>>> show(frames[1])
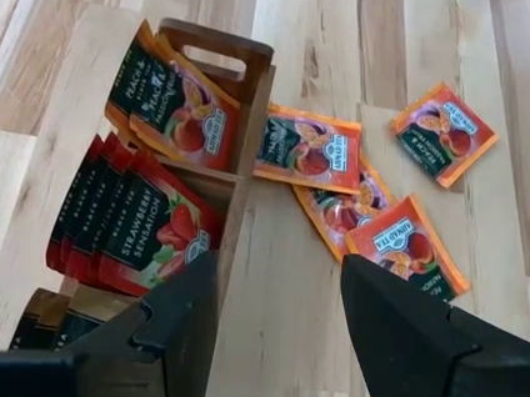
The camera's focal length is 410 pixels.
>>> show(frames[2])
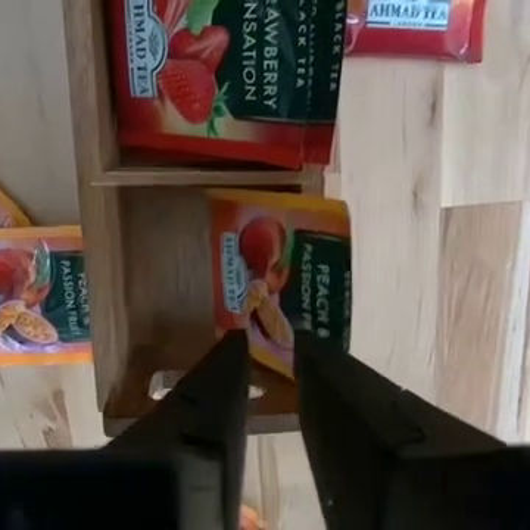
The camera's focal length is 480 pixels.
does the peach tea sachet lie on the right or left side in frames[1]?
right

